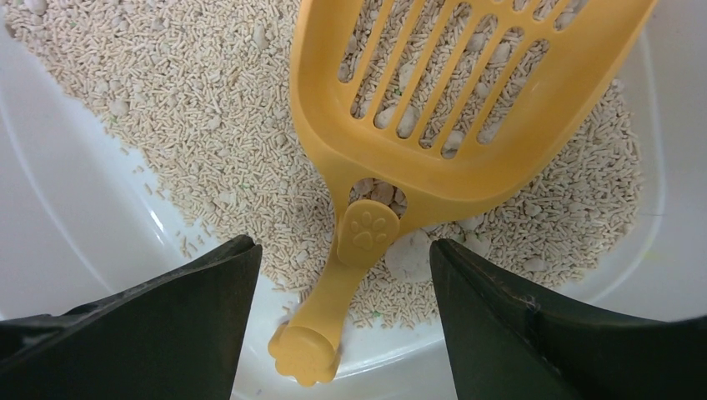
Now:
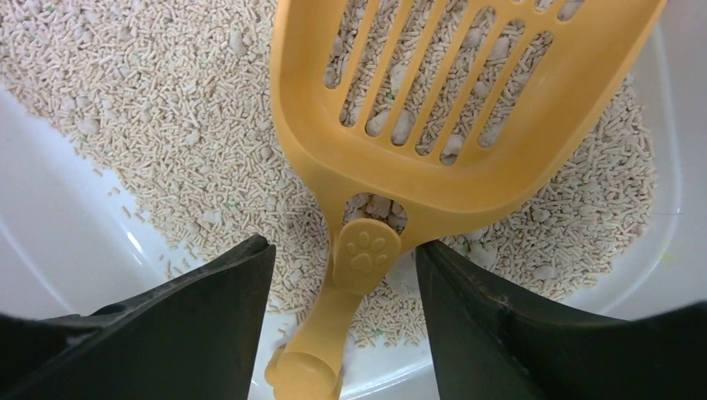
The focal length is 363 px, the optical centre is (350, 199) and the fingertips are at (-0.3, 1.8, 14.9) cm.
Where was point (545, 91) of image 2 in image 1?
[540, 94]
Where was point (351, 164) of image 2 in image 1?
[359, 152]
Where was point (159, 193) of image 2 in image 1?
[180, 173]
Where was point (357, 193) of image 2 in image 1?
[362, 178]
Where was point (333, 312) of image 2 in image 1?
[334, 289]
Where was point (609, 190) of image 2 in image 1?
[598, 189]
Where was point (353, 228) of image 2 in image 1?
[357, 208]
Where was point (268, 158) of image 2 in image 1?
[283, 145]
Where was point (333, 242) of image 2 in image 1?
[339, 221]
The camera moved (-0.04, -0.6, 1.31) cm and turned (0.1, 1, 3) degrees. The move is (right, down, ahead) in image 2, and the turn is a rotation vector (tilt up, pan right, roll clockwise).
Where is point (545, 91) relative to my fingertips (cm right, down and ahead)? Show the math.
Same point in image 1: (540, 94)
Lens distortion: small
Corrected for the turn = (540, 94) rotated by (-0.1, -1, -3) degrees = (526, 86)
Parallax in x = 526 - 545 = -19 px
Pixels from centre = 526 - 350 = 176 px
Depth = (focal length * move right - pixels from centre * move ahead) / parallax = (363 * (-0.04) - 176 * 1.31) / (-19) = (-14.52 - 230.56) / (-19) = -245.08 / (-19) = 12.9 cm
Right of the camera = (x - centre x) * depth / focal length = (545 - 350) * 12.9 / 363 = 6.9 cm
Down from the camera = (y - centre y) * depth / focal length = (91 - 199) * 12.9 / 363 = -3.8 cm
From the fingertips = (right, down, depth) - fingertips = (6.9, -3.8, 12.9) - (-0.3, 1.8, 14.9) = (7.2, -5.6, -2.0) cm
Between the fingers? no
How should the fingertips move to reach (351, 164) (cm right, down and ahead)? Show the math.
Same point in image 1: (359, 152)
Lens distortion: small
Corrected for the turn = (359, 152) rotated by (-0.1, -1, -3) degrees = (350, 152)
Parallax in y = 152 - 164 = -12 px
Pixels from centre = 152 - 199 = -47 px
Depth = (focal length * move down - pixels from centre * move ahead) / parallax = (363 * (-0.6) - (-47) * 1.31) / (-12) = (-217.8 - (-61.57)) / (-12) = -156.23 / (-12) = 13.0 cm
Right of the camera = (x - centre x) * depth / focal length = (351 - 350) * 13.0 / 363 = 0.0 cm
Down from the camera = (y - centre y) * depth / focal length = (164 - 199) * 13.0 / 363 = -1.3 cm
From the fingertips = (right, down, depth) - fingertips = (0.0, -1.3, 13.0) - (-0.3, 1.8, 14.9) = (0.3, -3.1, -1.9) cm
Between the fingers? no
